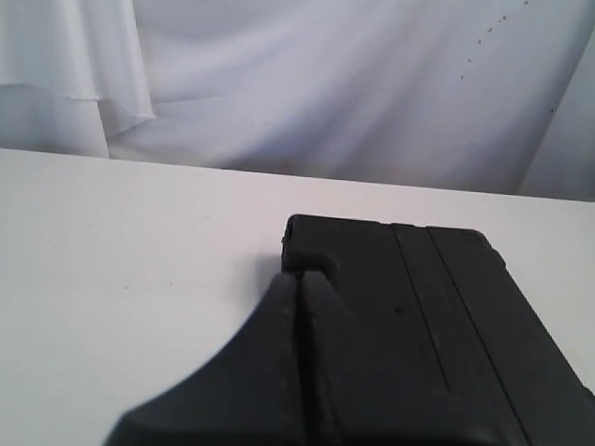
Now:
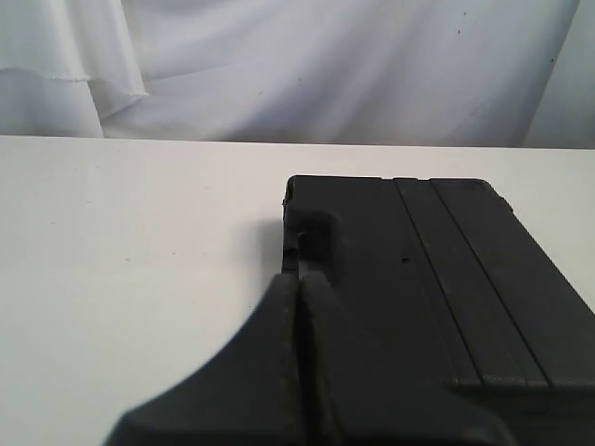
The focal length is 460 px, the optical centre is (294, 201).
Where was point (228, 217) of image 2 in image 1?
[226, 250]
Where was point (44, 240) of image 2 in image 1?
[43, 263]
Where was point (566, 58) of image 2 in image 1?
[565, 110]
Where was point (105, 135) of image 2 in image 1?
[110, 154]
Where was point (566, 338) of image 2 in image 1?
[552, 406]
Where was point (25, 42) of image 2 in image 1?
[39, 60]
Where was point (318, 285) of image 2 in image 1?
on the gripper
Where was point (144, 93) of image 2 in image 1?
[152, 115]
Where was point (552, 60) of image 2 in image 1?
[551, 111]
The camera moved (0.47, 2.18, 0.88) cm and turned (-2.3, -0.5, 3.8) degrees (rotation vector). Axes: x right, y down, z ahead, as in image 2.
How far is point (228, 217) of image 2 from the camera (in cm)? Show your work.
In image 1: (226, 250)
Lens distortion: small
With the camera's turn undone = (226, 250) rotated by (2.3, 0.5, -3.8) degrees = (233, 236)
Shift in y = 236 − 217 = 19 px
Pixels from centre = 236 − 201 = 35 px
Depth = (focal length × move down − pixels from centre × move ahead) ÷ shift = (460 × 2.18 − 35 × 0.88) ÷ 19 = (1002.8 − 30.8) ÷ 19 = 972 ÷ 19 = 51.2 cm
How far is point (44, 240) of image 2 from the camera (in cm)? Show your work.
In image 1: (43, 263)
Lens distortion: small
With the camera's turn undone = (43, 263) rotated by (2.3, 0.5, -3.8) degrees = (53, 260)
Shift in y = 260 − 240 = 20 px
Pixels from centre = 260 − 201 = 59 px
Depth = (focal length × move down − pixels from centre × move ahead) ÷ shift = (460 × 2.18 − 59 × 0.88) ÷ 20 = (1002.8 − 51.92) ÷ 20 = 950.88 ÷ 20 = 47.5 cm
